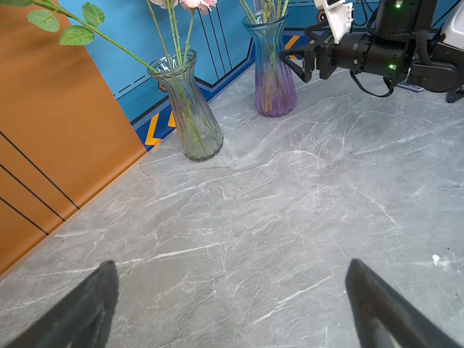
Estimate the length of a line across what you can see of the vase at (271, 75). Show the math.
Physical span ≈ 21.2 cm
Opposite edges: (265, 22), (276, 116)
Span in pixels = √((276 − 265)² + (116 − 22)²) = 95 px
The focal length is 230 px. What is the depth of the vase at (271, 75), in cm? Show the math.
Depth = focal length × physical span ÷ span in pixels = 230 × 21.2 ÷ 95 = 51.3 cm
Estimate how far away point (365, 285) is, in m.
0.086
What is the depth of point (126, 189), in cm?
54.4
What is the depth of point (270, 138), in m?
0.557
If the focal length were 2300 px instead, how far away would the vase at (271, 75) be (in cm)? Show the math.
Depth = focal length × physical span ÷ span in pixels = 2300 × 21.2 ÷ 95 = 513.3 cm
